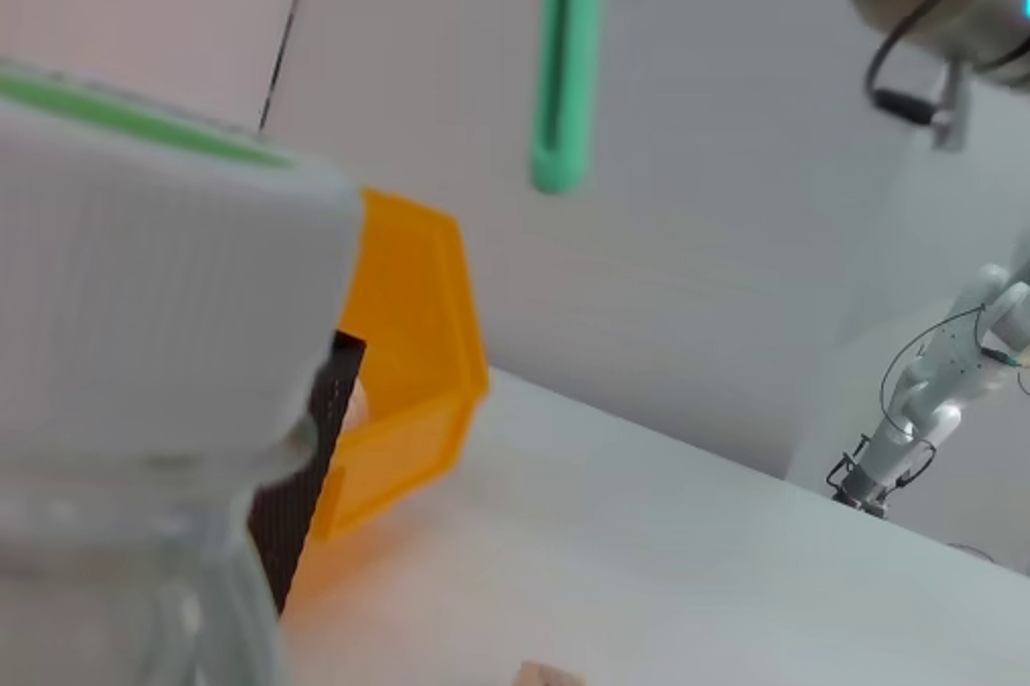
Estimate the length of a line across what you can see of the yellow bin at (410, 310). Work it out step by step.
True span ≈ 11.8 cm
Edges: (393, 502), (435, 210)
Apparent span = √((435 - 393)² + (502 - 210)²) = 295 px
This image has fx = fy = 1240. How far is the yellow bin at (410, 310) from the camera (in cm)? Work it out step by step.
Depth = focal length · true span / apparent span = 1240 · 11.8 / 295 = 49.6 cm
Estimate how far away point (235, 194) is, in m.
0.070
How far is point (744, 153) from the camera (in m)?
0.775
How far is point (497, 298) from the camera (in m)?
0.811
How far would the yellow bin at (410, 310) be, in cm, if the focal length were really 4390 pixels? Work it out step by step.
Depth = focal length · true span / apparent span = 4390 · 11.8 / 295 = 175.6 cm
